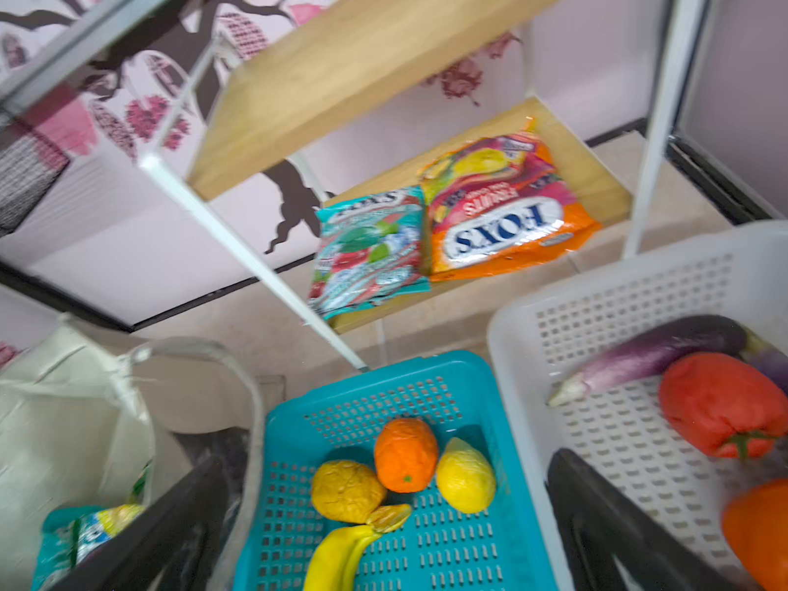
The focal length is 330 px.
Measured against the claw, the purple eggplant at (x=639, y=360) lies right.
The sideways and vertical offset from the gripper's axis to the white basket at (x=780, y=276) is 333 millimetres right and 34 millimetres down.
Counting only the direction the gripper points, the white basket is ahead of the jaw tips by 185 millimetres.
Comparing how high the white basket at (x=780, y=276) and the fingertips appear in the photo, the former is higher.
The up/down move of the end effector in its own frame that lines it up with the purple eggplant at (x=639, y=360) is 114 millimetres down.
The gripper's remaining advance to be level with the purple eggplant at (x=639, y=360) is 181 millimetres.
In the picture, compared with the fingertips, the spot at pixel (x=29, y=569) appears lower.
